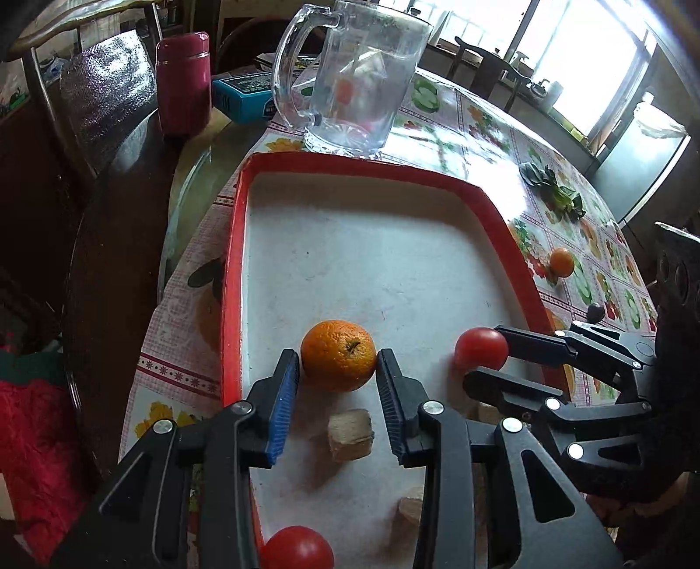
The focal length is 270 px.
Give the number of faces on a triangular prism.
Five
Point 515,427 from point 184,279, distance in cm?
17.1
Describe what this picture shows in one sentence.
Black grippers reach over a red-rimmed white tray holding an orange fruit, red tomato-like items and pale chunks, on a table with a patterned cloth near a window.
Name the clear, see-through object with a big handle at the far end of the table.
A clear mug or pitcher
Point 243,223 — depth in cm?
14.8
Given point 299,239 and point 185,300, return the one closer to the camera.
point 185,300
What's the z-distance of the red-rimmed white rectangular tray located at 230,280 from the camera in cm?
11.7
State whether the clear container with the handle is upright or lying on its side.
Upright
